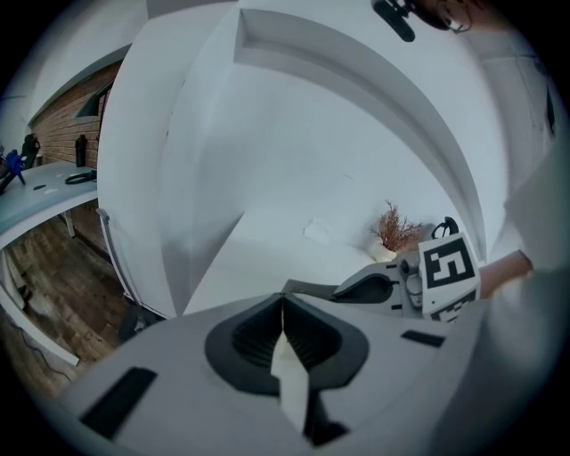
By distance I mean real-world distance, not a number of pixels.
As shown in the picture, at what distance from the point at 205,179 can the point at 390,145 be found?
0.796 m

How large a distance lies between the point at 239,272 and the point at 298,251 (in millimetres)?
211

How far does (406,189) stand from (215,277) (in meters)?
0.855

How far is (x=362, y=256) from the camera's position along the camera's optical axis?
1.830ft

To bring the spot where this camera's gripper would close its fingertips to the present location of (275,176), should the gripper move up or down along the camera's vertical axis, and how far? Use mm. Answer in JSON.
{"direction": "up", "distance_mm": 245}

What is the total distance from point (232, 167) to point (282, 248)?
346 mm

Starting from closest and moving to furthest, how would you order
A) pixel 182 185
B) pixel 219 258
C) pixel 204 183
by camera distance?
pixel 219 258
pixel 182 185
pixel 204 183

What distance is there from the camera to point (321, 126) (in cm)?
41.7

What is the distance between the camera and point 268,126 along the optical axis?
40.9 centimetres

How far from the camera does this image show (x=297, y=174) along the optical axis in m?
0.485

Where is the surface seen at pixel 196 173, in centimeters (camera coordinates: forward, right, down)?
(44.5, -33.8, -21.1)

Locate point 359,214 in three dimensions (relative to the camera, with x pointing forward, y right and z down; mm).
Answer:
(569, 346, -62)

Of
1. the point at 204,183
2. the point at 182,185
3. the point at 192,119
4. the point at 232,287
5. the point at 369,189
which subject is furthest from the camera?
the point at 369,189

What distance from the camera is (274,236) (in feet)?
1.425

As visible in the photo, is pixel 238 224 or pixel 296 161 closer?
pixel 238 224

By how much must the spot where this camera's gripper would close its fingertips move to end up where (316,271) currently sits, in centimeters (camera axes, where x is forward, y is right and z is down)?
(23.4, 7.9, 6.3)

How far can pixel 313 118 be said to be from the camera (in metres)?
0.402

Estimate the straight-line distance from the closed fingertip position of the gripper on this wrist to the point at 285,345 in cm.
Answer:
10.3

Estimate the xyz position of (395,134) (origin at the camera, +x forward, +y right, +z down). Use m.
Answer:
(0.422, 0.498, -0.419)

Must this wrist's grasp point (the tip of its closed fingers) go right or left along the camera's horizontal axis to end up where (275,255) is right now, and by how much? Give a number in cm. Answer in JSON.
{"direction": "left", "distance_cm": 3.0}

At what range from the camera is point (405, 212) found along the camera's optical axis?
0.584m

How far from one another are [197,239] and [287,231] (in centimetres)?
42.2

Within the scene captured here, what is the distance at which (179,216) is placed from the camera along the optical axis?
0.426m

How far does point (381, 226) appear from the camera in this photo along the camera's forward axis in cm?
54.4

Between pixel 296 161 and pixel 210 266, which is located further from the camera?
pixel 296 161

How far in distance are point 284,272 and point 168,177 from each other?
0.421m

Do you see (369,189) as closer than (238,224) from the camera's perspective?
No
